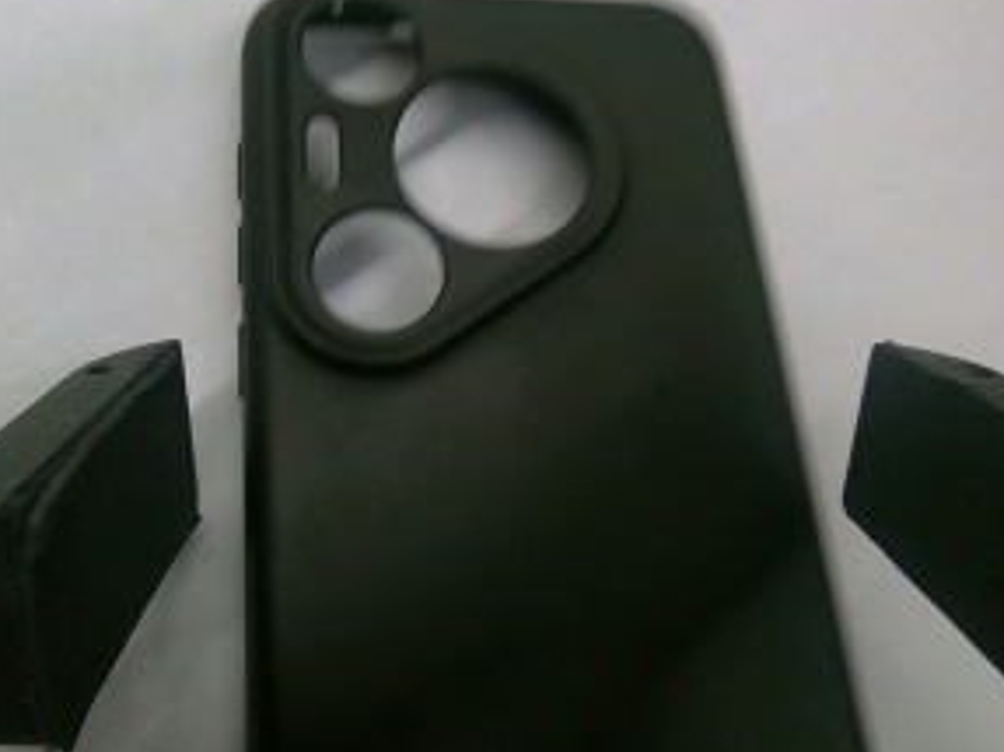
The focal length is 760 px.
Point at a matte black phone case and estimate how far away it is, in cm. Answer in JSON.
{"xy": [540, 603], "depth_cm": 9.5}
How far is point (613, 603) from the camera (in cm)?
9.6
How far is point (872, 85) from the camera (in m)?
0.14
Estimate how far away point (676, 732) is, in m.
0.08
